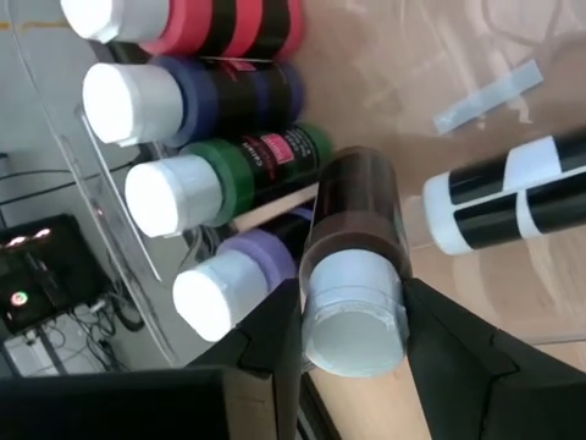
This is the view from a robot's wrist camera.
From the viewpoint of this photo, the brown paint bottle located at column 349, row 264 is 9.9 cm away.
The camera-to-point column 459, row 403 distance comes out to 6.8 cm.
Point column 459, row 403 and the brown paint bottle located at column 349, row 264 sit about 4.1 cm from each other.
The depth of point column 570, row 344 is 15.8 cm.
